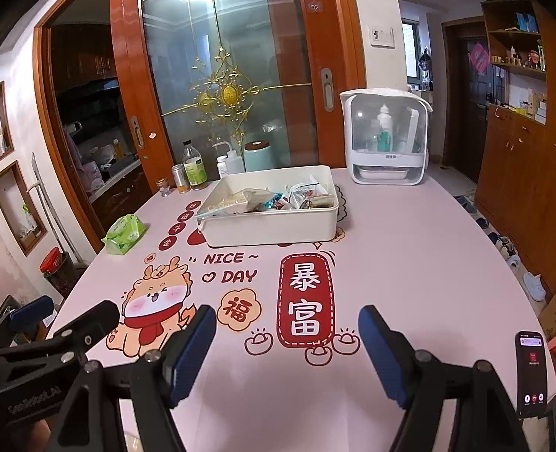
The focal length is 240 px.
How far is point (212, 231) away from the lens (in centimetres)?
50.4

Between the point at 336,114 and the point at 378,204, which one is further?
the point at 336,114

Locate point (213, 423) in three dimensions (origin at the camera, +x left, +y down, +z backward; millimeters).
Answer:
(90, 256, -217)

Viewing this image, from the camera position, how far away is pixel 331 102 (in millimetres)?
729

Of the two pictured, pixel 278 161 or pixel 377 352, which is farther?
pixel 278 161

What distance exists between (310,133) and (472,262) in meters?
0.690

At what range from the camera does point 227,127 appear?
831 mm

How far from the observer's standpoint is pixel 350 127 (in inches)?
23.99

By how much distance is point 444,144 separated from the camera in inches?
100.83

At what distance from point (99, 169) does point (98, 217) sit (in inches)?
17.39

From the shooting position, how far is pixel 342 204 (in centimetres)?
61.6

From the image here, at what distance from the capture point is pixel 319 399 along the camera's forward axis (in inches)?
9.24

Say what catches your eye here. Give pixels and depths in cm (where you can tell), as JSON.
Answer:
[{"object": "phone", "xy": [531, 373]}, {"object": "snacks", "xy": [282, 200], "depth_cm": 58.9}]

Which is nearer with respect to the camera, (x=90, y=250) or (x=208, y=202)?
(x=208, y=202)

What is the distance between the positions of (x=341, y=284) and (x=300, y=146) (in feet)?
2.049

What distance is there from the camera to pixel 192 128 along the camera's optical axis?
0.840m

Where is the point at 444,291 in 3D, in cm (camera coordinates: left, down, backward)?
(-29.9, 11.2, -33.0)

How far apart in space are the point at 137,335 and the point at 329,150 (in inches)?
32.56
